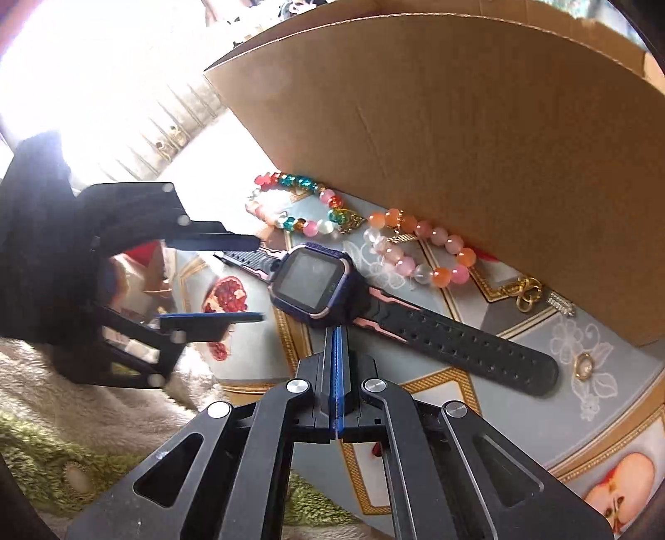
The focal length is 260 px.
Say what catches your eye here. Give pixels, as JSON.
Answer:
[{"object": "box", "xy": [478, 137]}, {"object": "earrings", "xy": [528, 291]}, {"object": "watch", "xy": [314, 287]}]

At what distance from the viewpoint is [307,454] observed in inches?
4.29

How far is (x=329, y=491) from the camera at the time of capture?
0.317 feet

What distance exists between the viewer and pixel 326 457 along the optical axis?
0.106m
